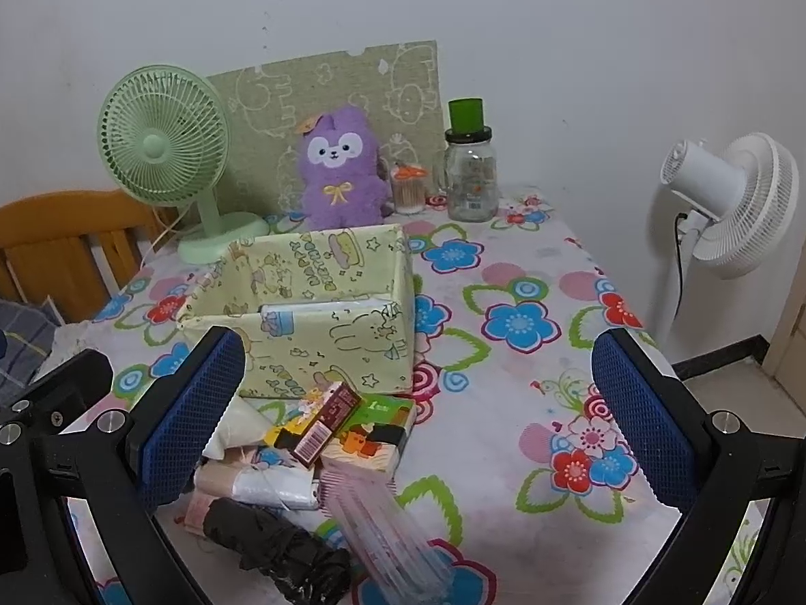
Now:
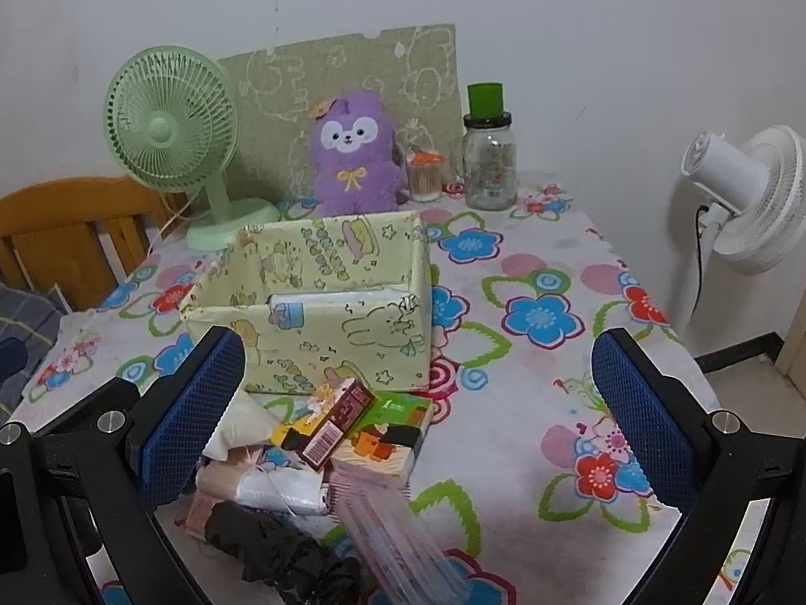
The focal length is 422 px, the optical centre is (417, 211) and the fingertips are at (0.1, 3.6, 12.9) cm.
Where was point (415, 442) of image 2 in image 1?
[399, 440]
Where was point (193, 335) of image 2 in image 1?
[190, 341]
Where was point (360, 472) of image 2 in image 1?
[349, 469]
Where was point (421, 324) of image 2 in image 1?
[403, 330]
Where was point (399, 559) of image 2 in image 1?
[386, 548]
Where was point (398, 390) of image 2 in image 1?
[383, 393]
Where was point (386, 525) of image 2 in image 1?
[374, 517]
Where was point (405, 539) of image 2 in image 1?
[391, 530]
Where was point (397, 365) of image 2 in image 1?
[382, 369]
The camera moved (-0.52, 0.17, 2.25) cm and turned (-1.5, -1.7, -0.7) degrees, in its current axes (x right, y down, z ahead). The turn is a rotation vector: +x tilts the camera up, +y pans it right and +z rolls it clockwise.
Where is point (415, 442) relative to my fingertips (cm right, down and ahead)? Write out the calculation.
Same point in image 1: (399, 440)
Lens distortion: significant, but it mostly cancels in the depth
Corrected for the turn = (399, 440) rotated by (1.5, 1.7, 0.7) degrees = (409, 426)
Disparity in y = 426 - 442 = -16 px
Pixels from centre = 426 - 211 = 215 px
Depth = (focal length * move down - pixels from centre * move ahead) / disparity = (422 * 0.17 - 215 * 2.25) / (-16) = (71.74 - 483.75) / (-16) = -412.01 / (-16) = 25.8 cm
Right of the camera ~ -0.1 cm
Down from the camera ~ 15.9 cm
Offset = (right, down, depth) - fingertips = (-0.1, 15.9, 25.8) - (0.1, 3.6, 12.9) = (-0.2, 12.3, 12.9) cm
Between the fingers? no
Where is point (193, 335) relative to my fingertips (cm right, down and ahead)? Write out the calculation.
Same point in image 1: (190, 341)
Lens distortion: too large to triangulate
Depth by eye ~ 29.4 cm
Right of the camera ~ -18.0 cm
Down from the camera ~ 10.0 cm
Offset = (right, down, depth) - fingertips = (-18.0, 10.0, 29.4) - (0.1, 3.6, 12.9) = (-18.1, 6.4, 16.5) cm
Between the fingers? no
